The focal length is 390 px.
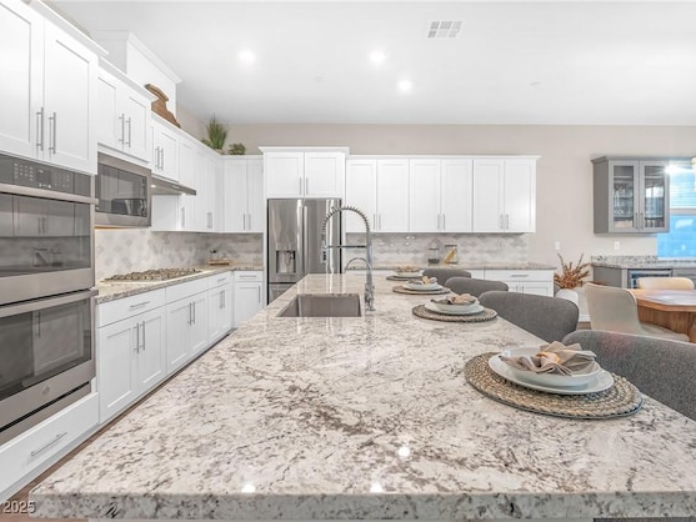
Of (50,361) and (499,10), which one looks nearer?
(50,361)

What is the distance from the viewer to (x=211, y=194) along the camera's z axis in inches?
191

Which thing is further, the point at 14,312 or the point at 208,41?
the point at 208,41

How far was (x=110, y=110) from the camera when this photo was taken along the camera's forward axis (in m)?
2.67

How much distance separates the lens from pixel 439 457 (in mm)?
513

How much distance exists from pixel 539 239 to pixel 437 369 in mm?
5202

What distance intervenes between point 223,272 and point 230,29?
2.46 metres

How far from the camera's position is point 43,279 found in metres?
1.88

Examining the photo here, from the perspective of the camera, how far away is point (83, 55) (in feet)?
7.28

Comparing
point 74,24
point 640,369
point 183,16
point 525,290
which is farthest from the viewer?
point 525,290

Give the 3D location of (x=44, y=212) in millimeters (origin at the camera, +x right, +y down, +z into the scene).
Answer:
(-1419, -225, 1880)

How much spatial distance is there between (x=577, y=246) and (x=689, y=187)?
1.85 m

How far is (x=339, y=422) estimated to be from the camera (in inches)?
24.2

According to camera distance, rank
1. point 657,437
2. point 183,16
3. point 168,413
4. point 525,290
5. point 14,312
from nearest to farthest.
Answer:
point 657,437 < point 168,413 < point 14,312 < point 183,16 < point 525,290

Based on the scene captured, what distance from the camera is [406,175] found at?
16.4ft

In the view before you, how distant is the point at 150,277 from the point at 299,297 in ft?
5.55

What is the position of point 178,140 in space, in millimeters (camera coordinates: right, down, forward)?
(-1684, -1200, 3930)

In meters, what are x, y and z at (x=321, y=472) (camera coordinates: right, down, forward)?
(-0.03, 0.26, 0.48)

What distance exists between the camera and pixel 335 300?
2138mm

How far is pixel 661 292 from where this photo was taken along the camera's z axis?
3160mm

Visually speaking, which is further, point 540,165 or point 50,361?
point 540,165

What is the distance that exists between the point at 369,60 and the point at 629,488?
374 cm

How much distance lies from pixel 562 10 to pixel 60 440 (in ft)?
13.6
